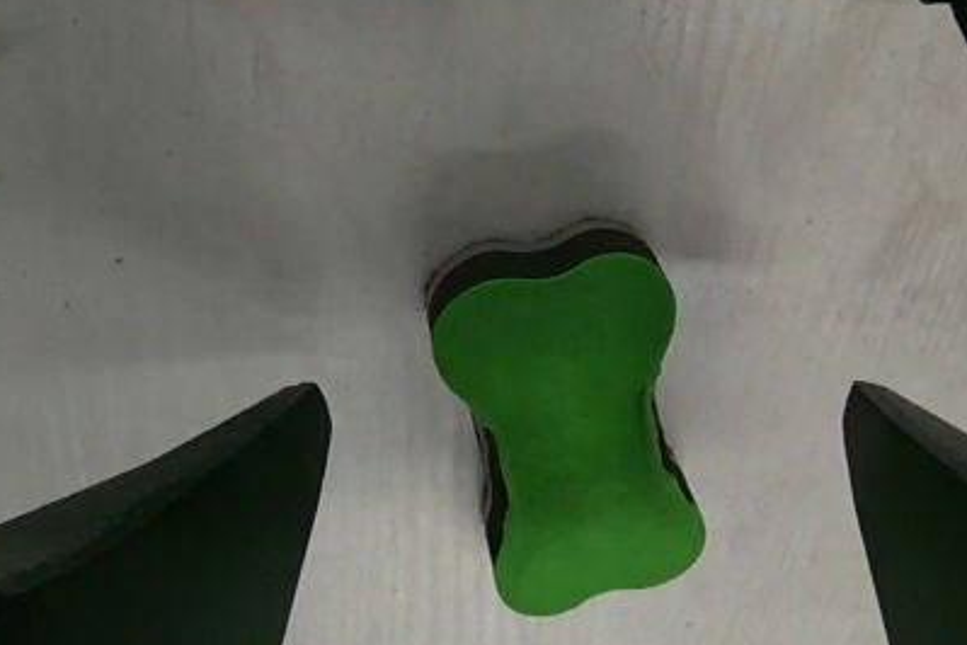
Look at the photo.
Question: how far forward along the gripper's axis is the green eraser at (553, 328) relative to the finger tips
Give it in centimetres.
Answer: approx. 1.0 centimetres

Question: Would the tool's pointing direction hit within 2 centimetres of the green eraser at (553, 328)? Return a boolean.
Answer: true

